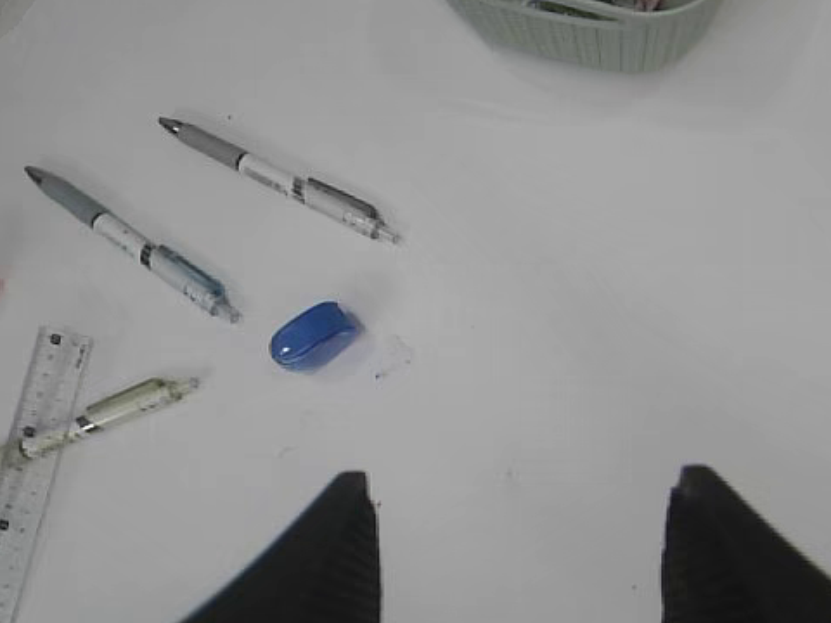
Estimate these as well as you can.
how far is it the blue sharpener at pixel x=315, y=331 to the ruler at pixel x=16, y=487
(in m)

They're about 0.188 meters apart.

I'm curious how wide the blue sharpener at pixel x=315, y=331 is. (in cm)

Approximately 4.3 centimeters.

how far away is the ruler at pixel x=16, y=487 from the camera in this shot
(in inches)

Looks like 17.6 inches.

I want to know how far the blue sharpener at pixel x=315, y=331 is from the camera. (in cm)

The depth is 41.1 centimeters.

